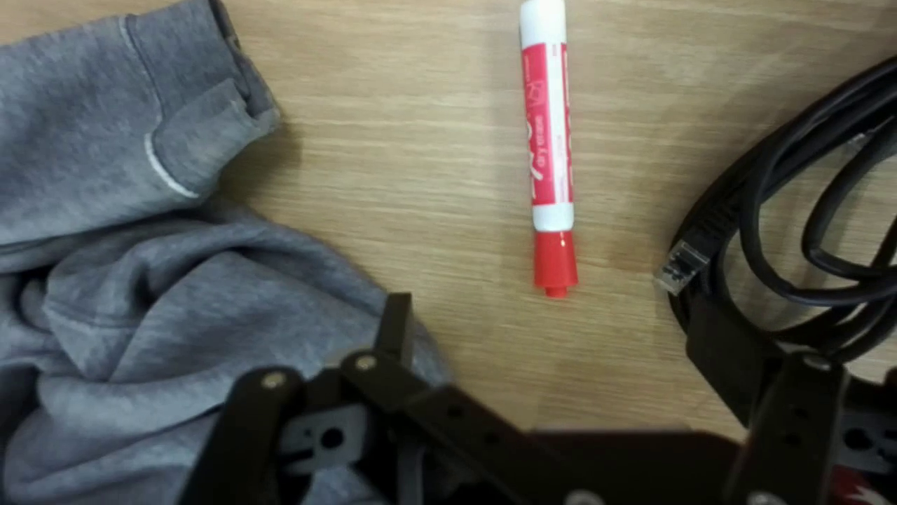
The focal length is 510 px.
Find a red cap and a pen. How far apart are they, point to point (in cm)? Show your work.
Red cap: pixel (556, 254), depth ≈ 21.2 cm
Pen: pixel (543, 23), depth ≈ 20.0 cm
Gap in the image plane ≈ 9.0 cm
Depth gap = 21.2 − 20.0 = 1.2 cm
Straight-line distance = √(gap in the image plane² + depth gap²) = √(9.0² + 1.2²) = 9.1 cm
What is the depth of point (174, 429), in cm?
17.9
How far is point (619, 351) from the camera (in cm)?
22.5
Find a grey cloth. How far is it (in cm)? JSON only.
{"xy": [169, 293], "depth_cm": 18.2}
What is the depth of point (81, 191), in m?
0.197
